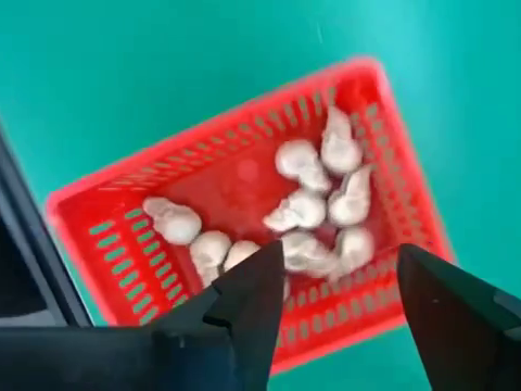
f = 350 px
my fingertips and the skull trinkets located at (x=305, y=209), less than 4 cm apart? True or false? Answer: False.
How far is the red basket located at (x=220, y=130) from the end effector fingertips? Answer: ~0.067 m.
